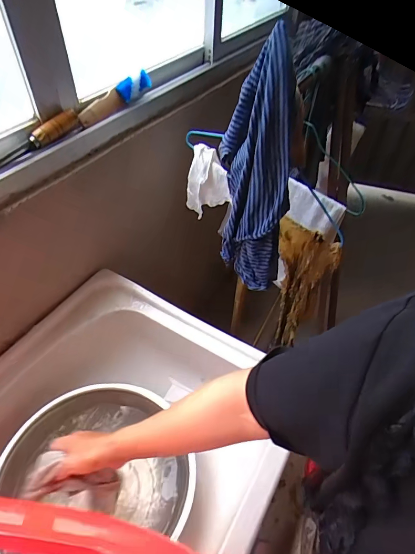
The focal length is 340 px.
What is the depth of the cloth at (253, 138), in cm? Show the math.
Edges: (278, 20), (263, 290)
Actual size ≈ 44.2 cm
Size in pixels = √((278 - 263)² + (290 - 20)²) = 270 px
Distance from the camera = focal length · actual size / size in pixels = 340 · 44.2 / 270 = 55.7 cm
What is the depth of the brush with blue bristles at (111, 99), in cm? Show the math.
Edges: (79, 123), (149, 76)
Actual size ≈ 18.4 cm
Size in pixels = √((149 - 79)² + (123 - 76)²) = 84 px
Distance from the camera = focal length · actual size / size in pixels = 340 · 18.4 / 84 = 74.5 cm
